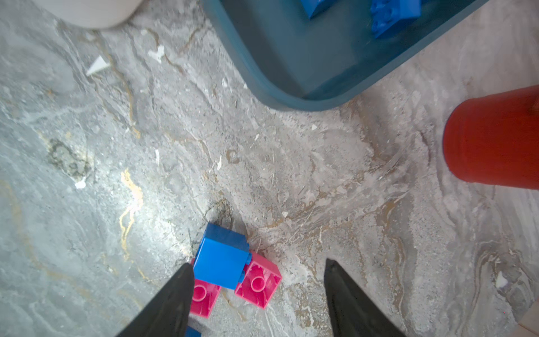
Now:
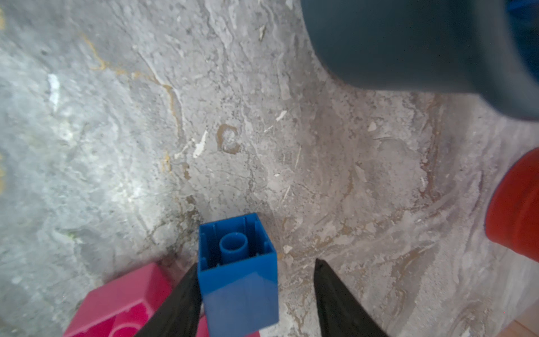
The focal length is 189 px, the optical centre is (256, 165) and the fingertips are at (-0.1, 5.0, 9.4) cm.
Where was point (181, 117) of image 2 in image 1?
[208, 152]
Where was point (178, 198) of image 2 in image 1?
[214, 193]
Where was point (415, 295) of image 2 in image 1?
[411, 240]
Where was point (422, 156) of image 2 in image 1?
[360, 134]
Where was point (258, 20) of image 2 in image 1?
[233, 99]
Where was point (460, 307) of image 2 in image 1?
[472, 249]
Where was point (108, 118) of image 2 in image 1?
[178, 161]
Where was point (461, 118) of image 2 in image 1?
[377, 103]
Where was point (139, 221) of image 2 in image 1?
[198, 209]
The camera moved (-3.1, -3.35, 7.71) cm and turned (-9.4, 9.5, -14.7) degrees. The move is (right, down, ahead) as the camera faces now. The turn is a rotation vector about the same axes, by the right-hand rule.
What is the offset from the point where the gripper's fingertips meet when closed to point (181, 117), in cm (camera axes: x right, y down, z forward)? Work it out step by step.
In image 1: (208, 152)
Lens distortion: small, but non-square pixels can throw off triangulation
Depth by eye ~ 8.3 cm
Right of the camera = (x - centre x) * depth / focal length = (181 - 256) * 8.3 / 189 = -3.3 cm
Down from the camera = (y - centre y) * depth / focal length = (117 - 165) * 8.3 / 189 = -2.1 cm
Offset = (right, down, depth) - fingertips = (-3.3, -2.1, 8.3) - (-0.1, 5.0, 9.4) = (-3.2, -7.1, -1.1) cm
Between the fingers? no
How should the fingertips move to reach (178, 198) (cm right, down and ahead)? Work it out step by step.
In image 1: (214, 193)
Lens distortion: small
With the camera's turn undone = (214, 193) rotated by (9.4, -9.5, 14.7) degrees = (178, 146)
Parallax in y = 146 - 198 = -52 px
Pixels from centre = 146 - 165 = -19 px
Depth = (focal length * move down - pixels from centre * move ahead) / parallax = (189 * (-3.35) - (-19) * 7.71) / (-52) = (-633.15 - (-146.49)) / (-52) = -486.66 / (-52) = 9.4 cm
Right of the camera = (x - centre x) * depth / focal length = (178 - 256) * 9.4 / 189 = -3.9 cm
Down from the camera = (y - centre y) * depth / focal length = (198 - 165) * 9.4 / 189 = 1.6 cm
Offset = (right, down, depth) - fingertips = (-3.9, 1.6, 9.4) - (-0.1, 5.0, 9.4) = (-3.8, -3.4, 0.0) cm
Between the fingers? no
